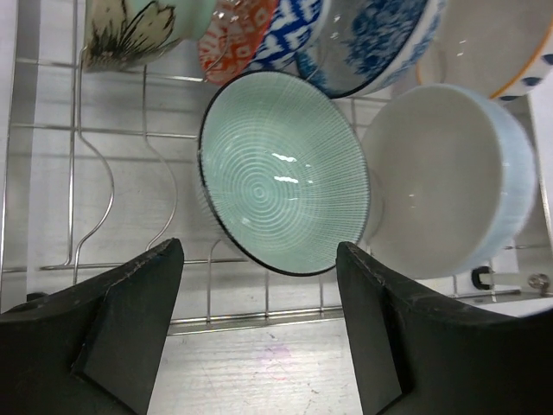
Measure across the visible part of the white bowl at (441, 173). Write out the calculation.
True size ≈ 10.3 cm
Opposite edges: (450, 86), (450, 276)
Apparent size = 276 − 86 = 190 px
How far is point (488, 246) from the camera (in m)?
0.170
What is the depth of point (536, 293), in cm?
26.2
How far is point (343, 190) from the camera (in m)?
0.210
